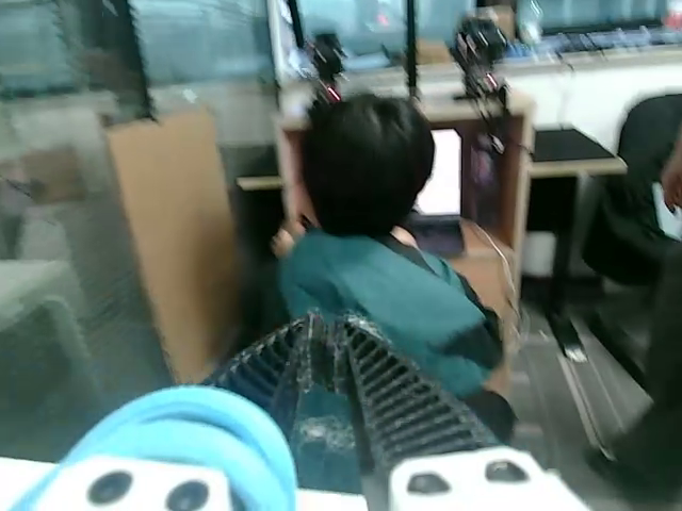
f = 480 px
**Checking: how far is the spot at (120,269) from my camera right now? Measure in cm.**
It's about 108.3 centimeters away.

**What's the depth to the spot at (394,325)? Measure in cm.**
69.8 centimeters, roughly.

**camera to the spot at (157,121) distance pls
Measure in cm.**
Close to 121.0 centimeters.

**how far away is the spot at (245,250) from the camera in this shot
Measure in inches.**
Roughly 65.5 inches from the viewpoint.

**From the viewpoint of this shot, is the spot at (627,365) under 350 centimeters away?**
yes

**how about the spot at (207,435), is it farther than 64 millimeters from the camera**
yes

